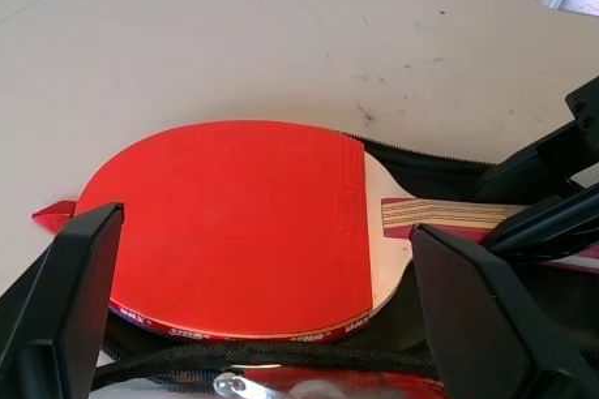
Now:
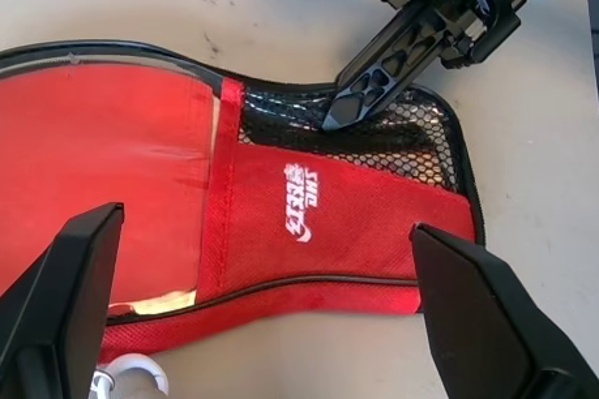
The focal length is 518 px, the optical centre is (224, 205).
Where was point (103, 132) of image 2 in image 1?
[272, 182]
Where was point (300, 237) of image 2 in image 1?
hidden
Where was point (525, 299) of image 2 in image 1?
on the gripper
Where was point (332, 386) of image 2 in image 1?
out of view
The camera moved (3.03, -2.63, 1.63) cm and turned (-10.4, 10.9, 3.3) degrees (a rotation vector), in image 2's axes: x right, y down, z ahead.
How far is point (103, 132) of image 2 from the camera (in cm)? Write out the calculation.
In image 1: (272, 182)
Lens distortion: small
Corrected for the turn = (272, 182) rotated by (10.4, -10.9, -3.3) degrees = (169, 86)
Shift in x = 169 - 103 = 66 px
Pixels from centre = 169 - 224 = -55 px
Depth = (focal length · move right - pixels from centre · move ahead) / shift = (518 · 3.03 - (-55) · 1.63) / 66 = (1569.54 - (-89.65)) / 66 = 1659.19 / 66 = 25.1 cm
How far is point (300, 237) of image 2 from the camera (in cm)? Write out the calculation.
In image 1: hidden, so can't triangulate
Depth by eye ≈ 21.5 cm
